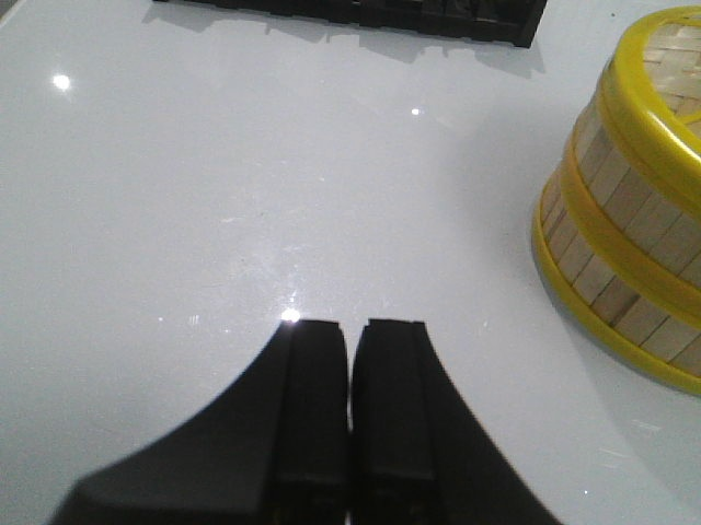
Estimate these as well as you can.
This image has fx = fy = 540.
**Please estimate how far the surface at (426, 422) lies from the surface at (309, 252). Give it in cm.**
29.7 centimetres

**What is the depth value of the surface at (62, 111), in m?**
0.446 metres

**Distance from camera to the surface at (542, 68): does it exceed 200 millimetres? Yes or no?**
yes

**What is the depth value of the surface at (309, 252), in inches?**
14.8 inches

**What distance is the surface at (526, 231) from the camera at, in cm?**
40.7 centimetres

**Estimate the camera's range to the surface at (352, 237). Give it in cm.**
38.8 centimetres

